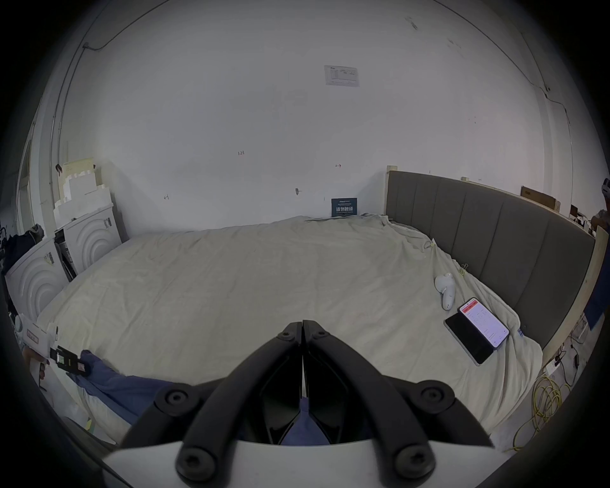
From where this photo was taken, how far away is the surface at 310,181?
Approximately 44.0 inches.
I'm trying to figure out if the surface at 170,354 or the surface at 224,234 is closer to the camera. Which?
The surface at 170,354.
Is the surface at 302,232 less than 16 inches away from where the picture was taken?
Nope.
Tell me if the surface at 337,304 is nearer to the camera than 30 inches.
Yep.
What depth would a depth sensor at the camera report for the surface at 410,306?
Approximately 15.6 inches.
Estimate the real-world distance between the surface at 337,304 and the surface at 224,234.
Approximately 31.5 inches.
